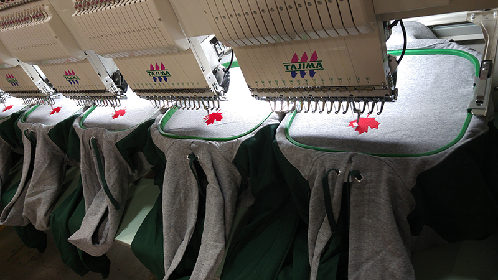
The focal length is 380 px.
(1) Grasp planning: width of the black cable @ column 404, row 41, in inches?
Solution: 0.2
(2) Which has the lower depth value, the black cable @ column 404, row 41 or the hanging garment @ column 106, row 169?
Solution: black cable
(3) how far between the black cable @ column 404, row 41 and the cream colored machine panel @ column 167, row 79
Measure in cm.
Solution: 50.2
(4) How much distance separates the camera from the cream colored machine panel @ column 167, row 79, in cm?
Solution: 85.9
